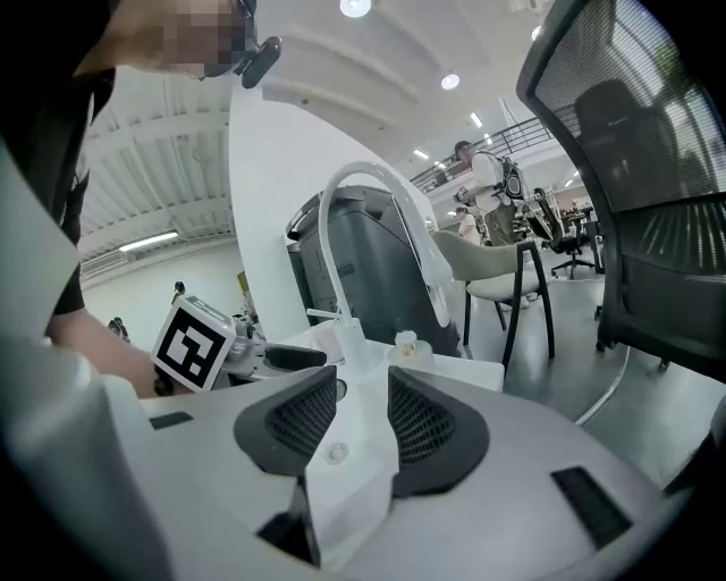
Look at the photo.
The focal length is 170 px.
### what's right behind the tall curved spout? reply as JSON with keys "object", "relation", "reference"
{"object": "large dark grey machine", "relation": "behind", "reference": "curved spout"}

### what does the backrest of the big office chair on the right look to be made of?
black mesh

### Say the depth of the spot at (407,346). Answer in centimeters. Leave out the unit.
22.5

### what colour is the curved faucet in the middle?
white

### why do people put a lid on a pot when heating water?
It traps the heat so the water boils faster.

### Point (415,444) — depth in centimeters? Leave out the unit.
7.6

